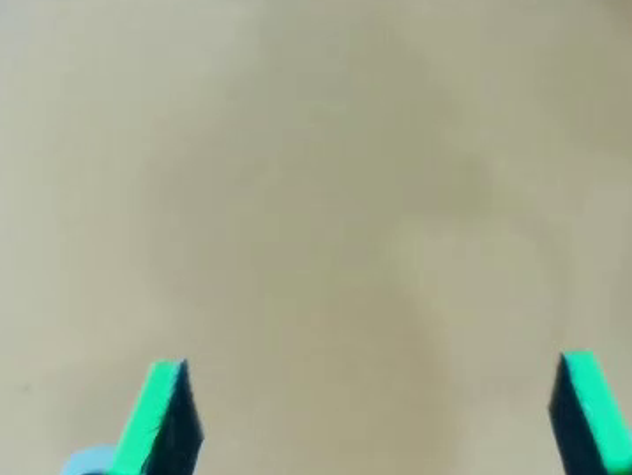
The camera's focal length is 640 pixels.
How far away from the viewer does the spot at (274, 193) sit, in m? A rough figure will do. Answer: roughly 0.31 m
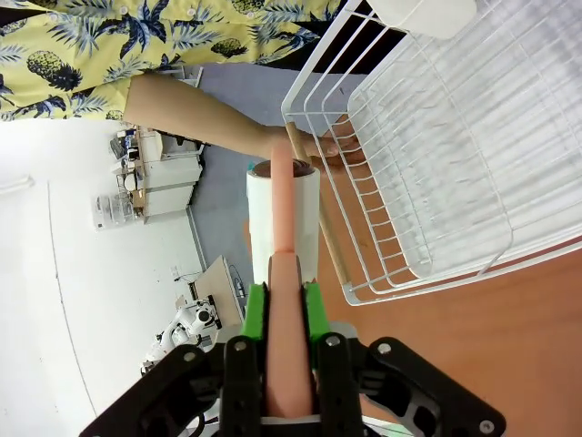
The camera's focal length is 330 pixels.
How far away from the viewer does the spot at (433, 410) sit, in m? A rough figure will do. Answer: roughly 0.09 m
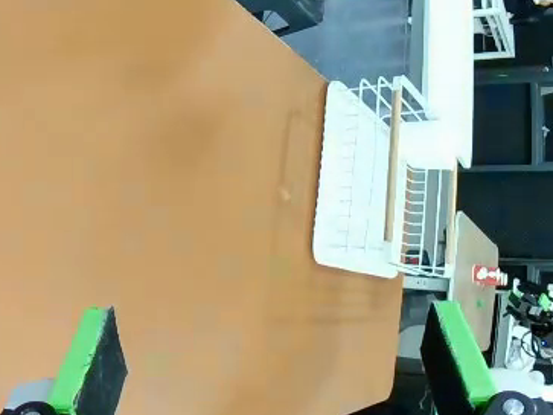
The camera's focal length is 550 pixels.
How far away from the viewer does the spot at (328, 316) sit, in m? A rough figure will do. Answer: roughly 0.95 m
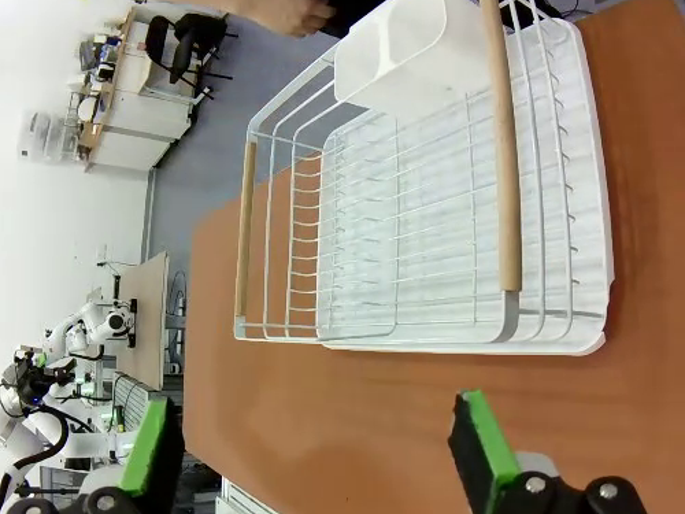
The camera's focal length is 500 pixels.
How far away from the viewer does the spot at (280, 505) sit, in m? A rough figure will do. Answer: roughly 0.75 m
